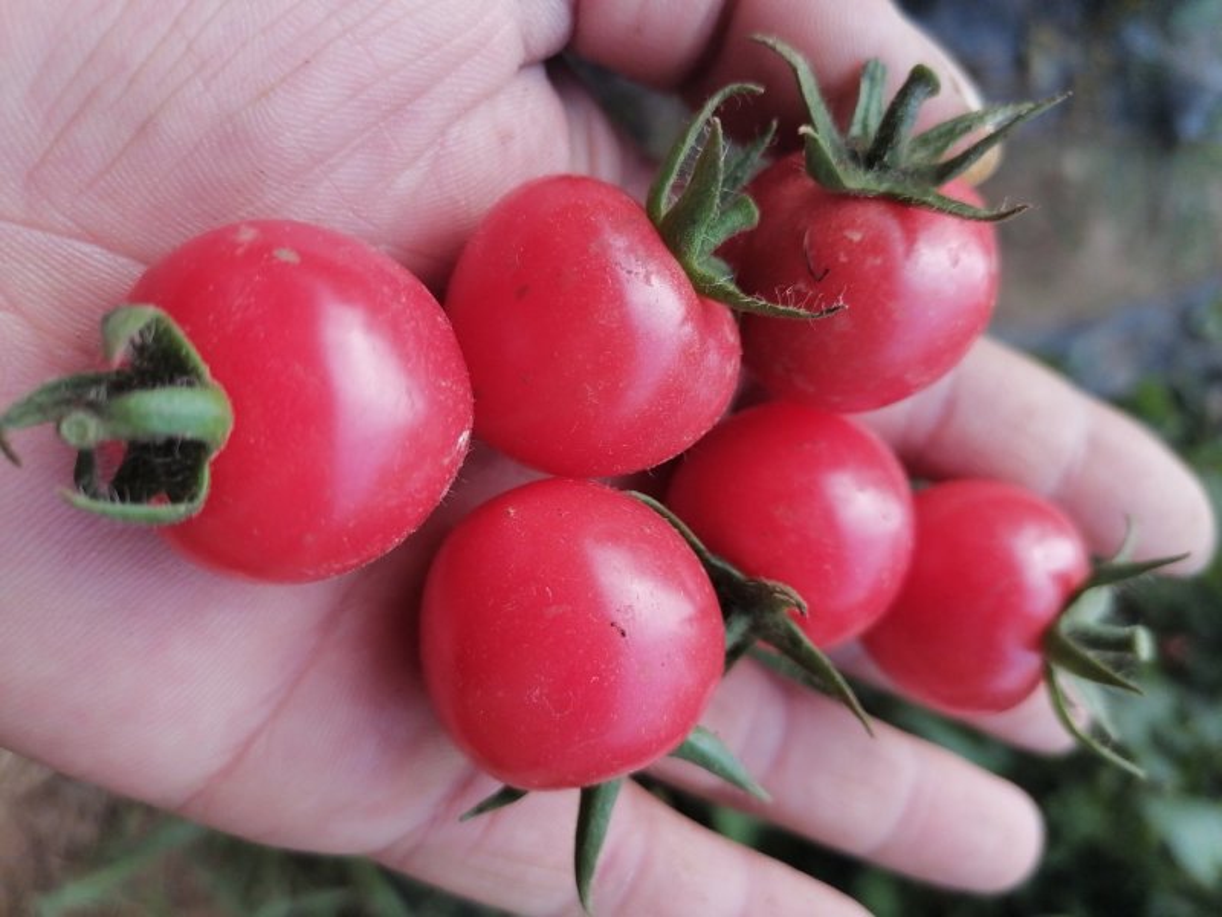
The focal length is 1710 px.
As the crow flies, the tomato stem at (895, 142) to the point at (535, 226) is 4.0 centimeters.
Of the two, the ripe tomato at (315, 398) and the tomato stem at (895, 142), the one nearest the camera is the ripe tomato.
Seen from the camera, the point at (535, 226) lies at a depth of 17.1 centimeters.
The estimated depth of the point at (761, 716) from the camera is 23.6 centimeters.
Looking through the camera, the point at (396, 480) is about 15.8 centimeters away.
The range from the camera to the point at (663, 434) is 17.5 centimeters.
